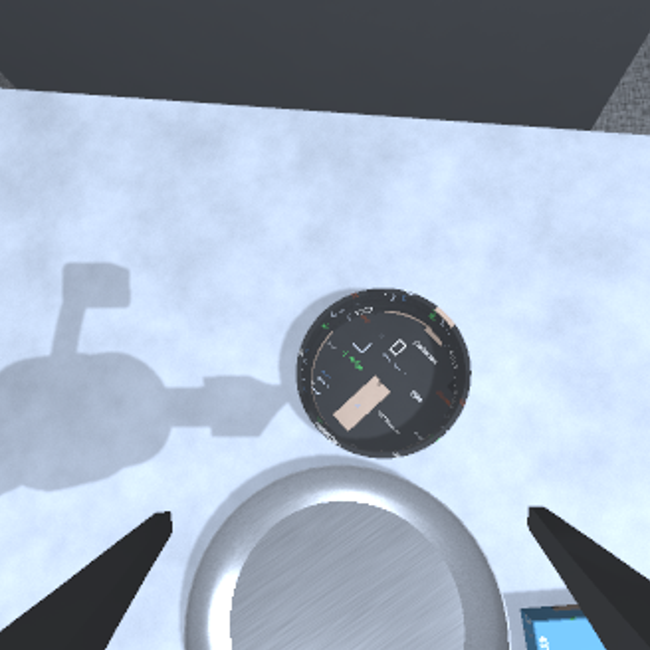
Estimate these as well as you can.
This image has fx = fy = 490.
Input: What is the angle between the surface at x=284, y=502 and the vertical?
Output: 62 degrees
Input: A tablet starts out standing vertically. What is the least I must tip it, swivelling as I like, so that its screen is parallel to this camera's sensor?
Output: 72 degrees
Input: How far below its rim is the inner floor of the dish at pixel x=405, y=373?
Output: 3.1 centimeters
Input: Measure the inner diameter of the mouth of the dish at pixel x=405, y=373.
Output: 10.1 centimeters
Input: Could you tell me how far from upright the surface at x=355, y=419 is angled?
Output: 90 degrees
